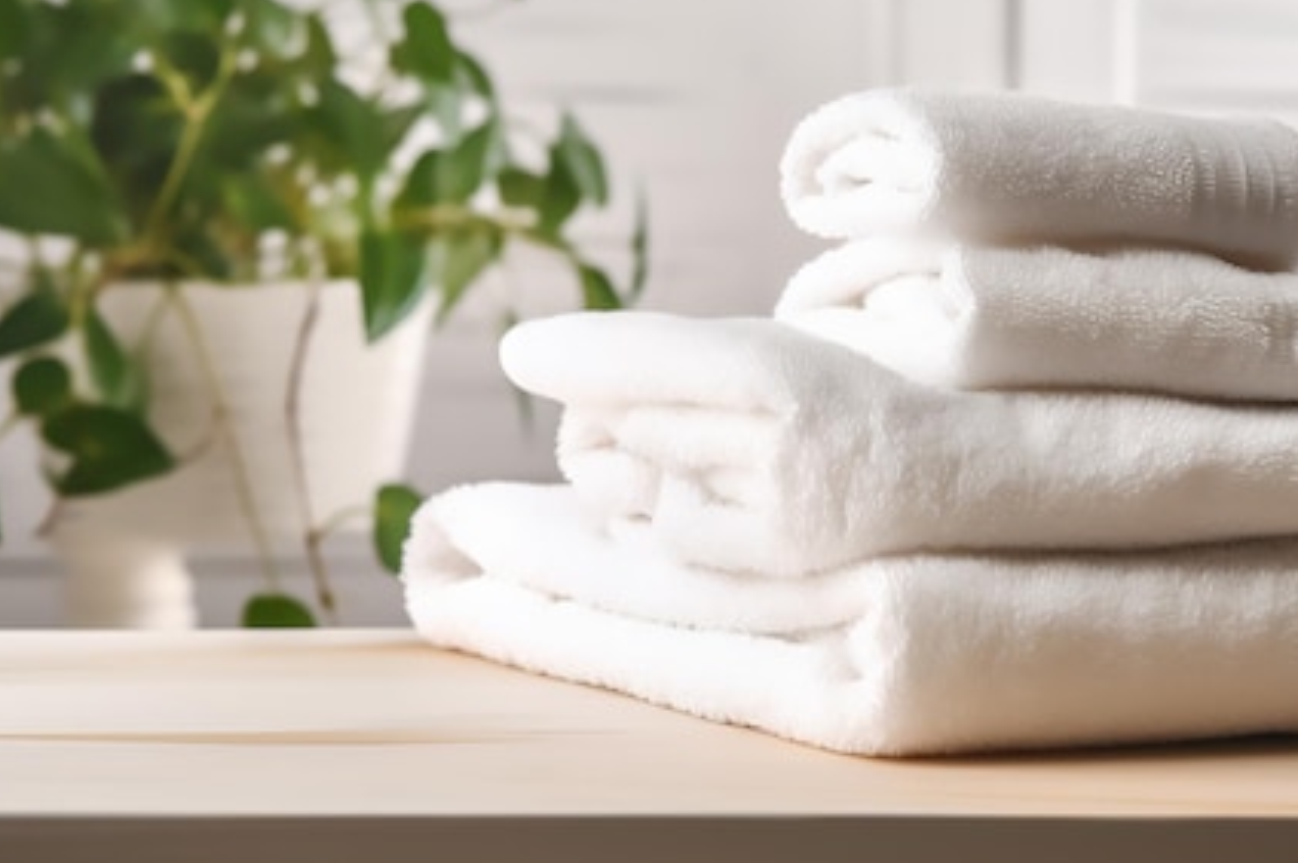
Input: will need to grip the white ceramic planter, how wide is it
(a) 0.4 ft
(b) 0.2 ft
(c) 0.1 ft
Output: a
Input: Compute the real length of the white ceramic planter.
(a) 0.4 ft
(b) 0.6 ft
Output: b
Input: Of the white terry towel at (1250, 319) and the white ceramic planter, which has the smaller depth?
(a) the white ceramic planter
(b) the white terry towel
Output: b
